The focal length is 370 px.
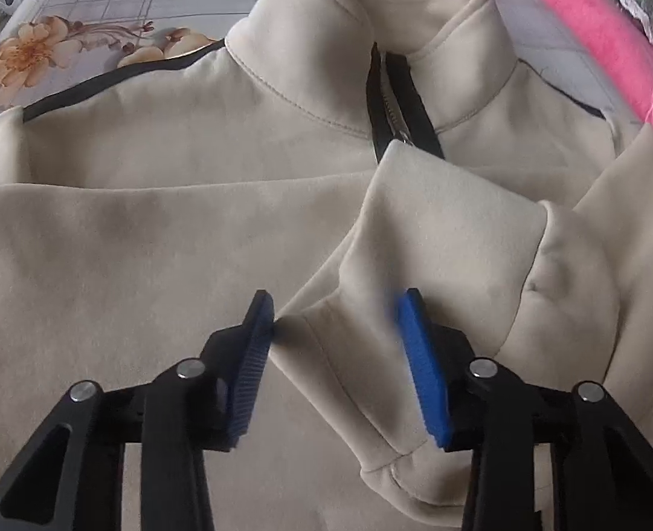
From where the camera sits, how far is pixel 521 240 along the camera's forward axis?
12.3 centimetres

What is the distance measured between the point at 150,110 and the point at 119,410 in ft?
0.449

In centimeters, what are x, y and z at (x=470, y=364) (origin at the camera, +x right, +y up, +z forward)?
(3.3, -2.4, 8.1)

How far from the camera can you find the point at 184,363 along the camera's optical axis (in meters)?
0.082

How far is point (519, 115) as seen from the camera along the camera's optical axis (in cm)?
19.9

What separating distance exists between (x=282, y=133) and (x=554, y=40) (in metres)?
0.327

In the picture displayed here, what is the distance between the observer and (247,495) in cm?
10.4

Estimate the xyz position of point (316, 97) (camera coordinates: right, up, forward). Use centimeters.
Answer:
(-0.5, 7.7, 16.0)

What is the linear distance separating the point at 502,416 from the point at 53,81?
259 millimetres

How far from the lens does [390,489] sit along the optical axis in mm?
109

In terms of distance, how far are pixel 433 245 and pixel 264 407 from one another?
8.0 cm

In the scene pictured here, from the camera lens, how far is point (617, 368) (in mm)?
125

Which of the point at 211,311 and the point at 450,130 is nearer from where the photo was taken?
the point at 211,311

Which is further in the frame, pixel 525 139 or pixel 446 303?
pixel 525 139

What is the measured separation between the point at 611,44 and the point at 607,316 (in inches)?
16.40

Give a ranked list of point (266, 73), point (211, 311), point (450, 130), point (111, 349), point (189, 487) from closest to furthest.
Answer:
point (189, 487), point (111, 349), point (211, 311), point (266, 73), point (450, 130)

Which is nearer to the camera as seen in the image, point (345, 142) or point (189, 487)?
point (189, 487)

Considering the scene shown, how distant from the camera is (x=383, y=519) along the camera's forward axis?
0.115 metres

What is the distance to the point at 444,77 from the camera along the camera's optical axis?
19.0 centimetres

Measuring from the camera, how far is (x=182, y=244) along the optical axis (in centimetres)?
13.8

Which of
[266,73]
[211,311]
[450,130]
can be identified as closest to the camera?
[211,311]

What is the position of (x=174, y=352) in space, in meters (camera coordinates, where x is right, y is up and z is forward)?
(-0.053, -0.032, 0.120)

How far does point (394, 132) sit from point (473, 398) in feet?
0.461
